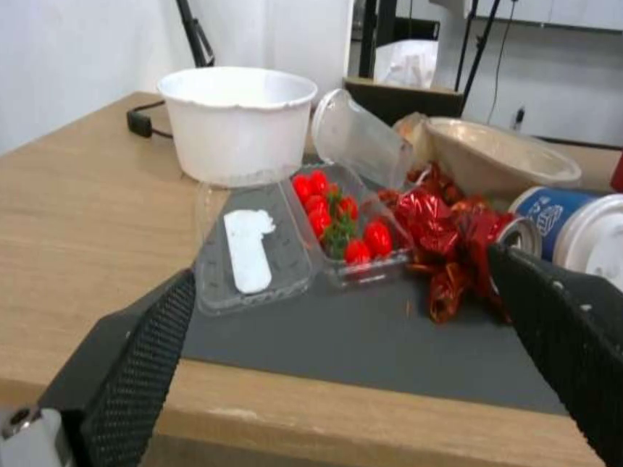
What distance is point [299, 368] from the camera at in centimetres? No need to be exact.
25 cm
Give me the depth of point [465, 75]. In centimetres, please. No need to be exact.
270 cm
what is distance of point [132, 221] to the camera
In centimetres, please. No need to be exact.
39 cm
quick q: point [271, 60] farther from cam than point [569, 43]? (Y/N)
N
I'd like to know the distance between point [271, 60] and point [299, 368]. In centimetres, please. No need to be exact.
61 cm
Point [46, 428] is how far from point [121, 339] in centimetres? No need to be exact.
2 cm
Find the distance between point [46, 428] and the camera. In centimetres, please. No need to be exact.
6 cm
